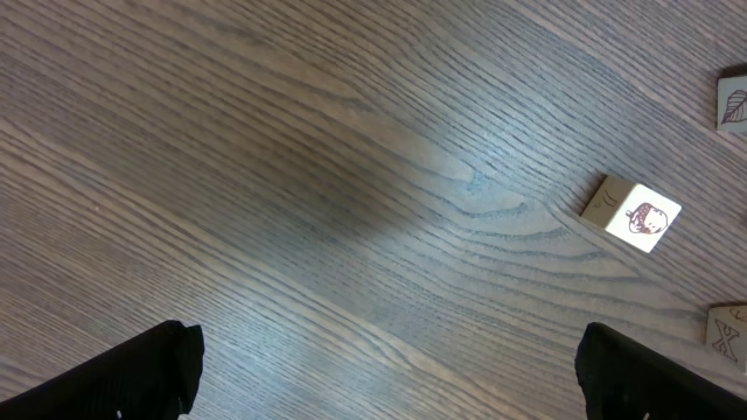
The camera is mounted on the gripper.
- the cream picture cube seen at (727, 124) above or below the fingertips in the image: Above.
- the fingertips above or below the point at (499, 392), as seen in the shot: Above.
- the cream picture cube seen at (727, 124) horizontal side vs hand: Right.
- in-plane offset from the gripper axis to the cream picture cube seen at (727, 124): 20 cm to the right; 2 cm up.
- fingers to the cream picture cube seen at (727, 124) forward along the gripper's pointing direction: 14 cm.
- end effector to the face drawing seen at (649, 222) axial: 11 cm.
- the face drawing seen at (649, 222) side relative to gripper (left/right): Right.
